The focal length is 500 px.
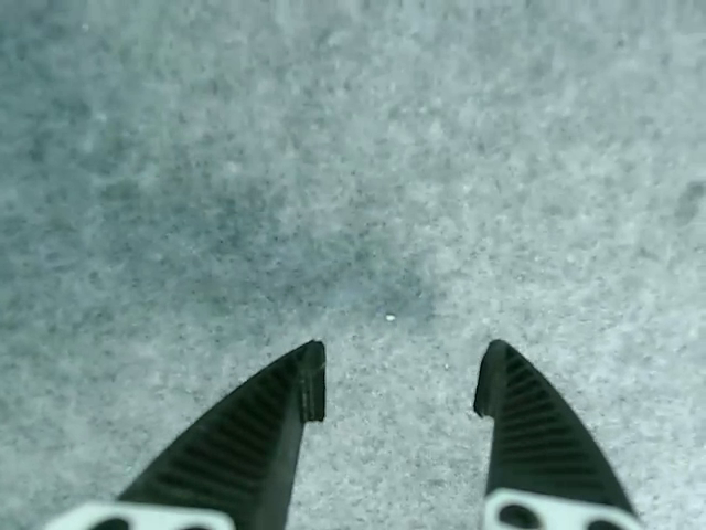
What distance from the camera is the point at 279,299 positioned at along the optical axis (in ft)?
0.45

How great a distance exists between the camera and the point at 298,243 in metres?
0.13

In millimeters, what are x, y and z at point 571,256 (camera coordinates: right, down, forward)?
(55, -3, 133)

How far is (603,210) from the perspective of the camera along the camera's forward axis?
12.9 centimetres

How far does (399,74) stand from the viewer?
11.7 centimetres

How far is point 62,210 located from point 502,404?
0.382 feet

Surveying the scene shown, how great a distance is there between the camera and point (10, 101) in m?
0.12

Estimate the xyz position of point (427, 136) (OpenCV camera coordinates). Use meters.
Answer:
(0.015, -0.032, 0.122)

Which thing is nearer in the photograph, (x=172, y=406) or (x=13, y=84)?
(x=13, y=84)

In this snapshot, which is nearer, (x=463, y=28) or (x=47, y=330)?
(x=463, y=28)

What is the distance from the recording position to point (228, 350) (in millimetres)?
141

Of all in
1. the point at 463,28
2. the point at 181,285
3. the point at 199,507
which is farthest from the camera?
the point at 181,285

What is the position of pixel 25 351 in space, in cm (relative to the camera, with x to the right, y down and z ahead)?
(-9.7, 2.4, 14.1)

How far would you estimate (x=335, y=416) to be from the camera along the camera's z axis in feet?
0.49

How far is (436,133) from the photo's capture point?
122mm

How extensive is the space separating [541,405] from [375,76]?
0.267 feet

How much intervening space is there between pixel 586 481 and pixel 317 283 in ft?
0.26

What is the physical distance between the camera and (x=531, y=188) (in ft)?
0.42

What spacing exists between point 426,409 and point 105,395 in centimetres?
9.5

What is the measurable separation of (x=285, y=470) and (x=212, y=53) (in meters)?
0.09

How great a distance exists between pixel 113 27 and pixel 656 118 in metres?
0.13

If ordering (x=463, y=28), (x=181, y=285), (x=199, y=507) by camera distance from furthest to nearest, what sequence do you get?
(x=181, y=285), (x=463, y=28), (x=199, y=507)

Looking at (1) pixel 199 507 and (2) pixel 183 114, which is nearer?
(1) pixel 199 507
